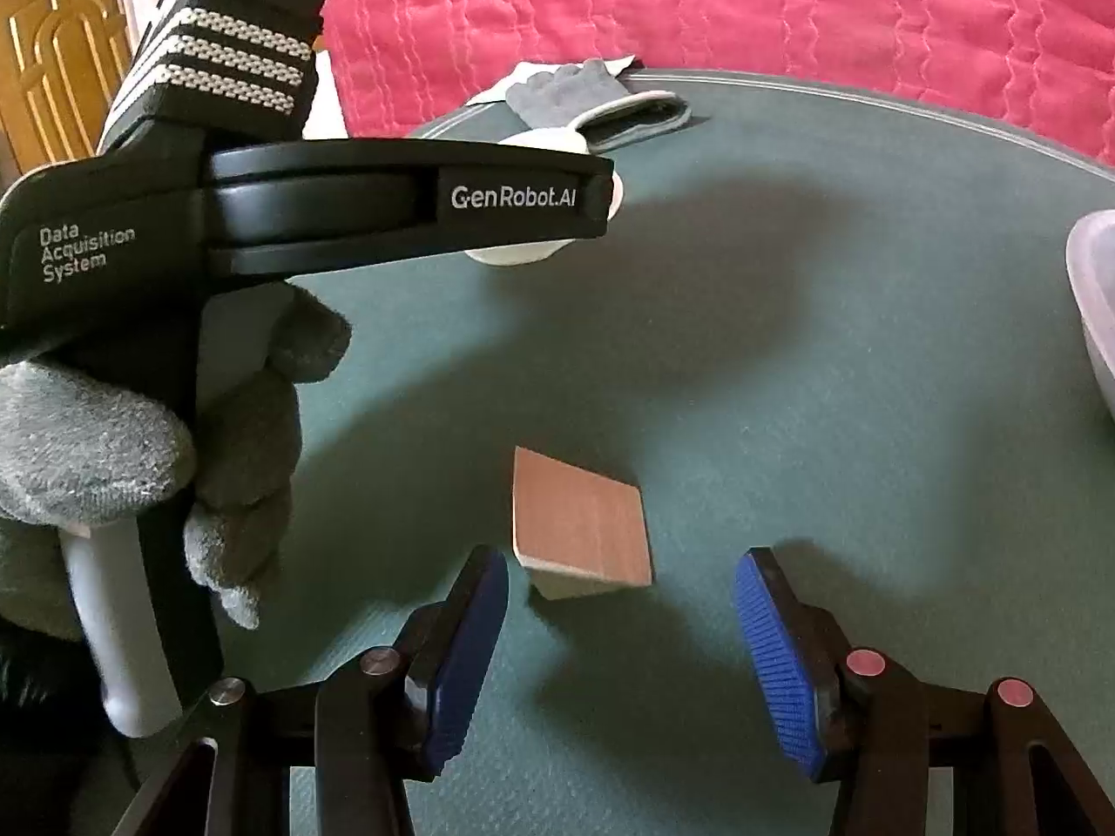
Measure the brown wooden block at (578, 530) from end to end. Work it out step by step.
True span ≈ 3.2 cm
Edge pixels: (570, 464), (587, 595)
Apparent span = √((587 − 570)² + (595 − 464)²) = 132 px
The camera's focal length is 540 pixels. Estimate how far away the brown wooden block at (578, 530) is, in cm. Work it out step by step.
Depth = focal length × true span / apparent span = 540 × 3.2 / 132 = 13.1 cm
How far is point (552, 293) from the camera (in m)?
0.21
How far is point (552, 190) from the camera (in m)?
0.10
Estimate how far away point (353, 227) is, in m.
0.07
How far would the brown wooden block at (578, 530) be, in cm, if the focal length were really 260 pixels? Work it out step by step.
Depth = focal length × true span / apparent span = 260 × 3.2 / 132 = 6.3 cm
